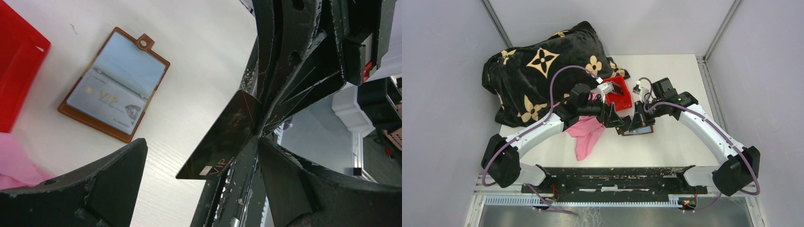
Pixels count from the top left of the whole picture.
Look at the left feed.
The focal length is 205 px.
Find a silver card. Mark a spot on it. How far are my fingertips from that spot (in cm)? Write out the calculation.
Where the fingertips would meet: at (201, 139), depth ~ 14.9 cm
Silver card: at (106, 101), depth ~ 29.5 cm
Forward = object depth - fingertip depth = 29.5 - 14.9 = 14.6 cm
Right of the fingertips ~ -13.9 cm
Down from the fingertips ~ -3.6 cm
Distance = sqrt(forward**2 + right**2 + down**2) = sqrt(14.6**2 + (-13.9)**2 + (-3.6)**2) = 20.5 cm
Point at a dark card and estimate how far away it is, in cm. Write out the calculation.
Location: (222, 138)
Edge pixels: (196, 179), (255, 98)
Size in pixels = sqrt((255 - 196)**2 + (179 - 98)**2) = 100 px
True size ~ 8.1 cm
Depth = focal length * true size / size in pixels = 205 * 8.1 / 100 = 16.6 cm
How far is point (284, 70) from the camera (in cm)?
13.3
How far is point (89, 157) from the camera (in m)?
0.275
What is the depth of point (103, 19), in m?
0.330
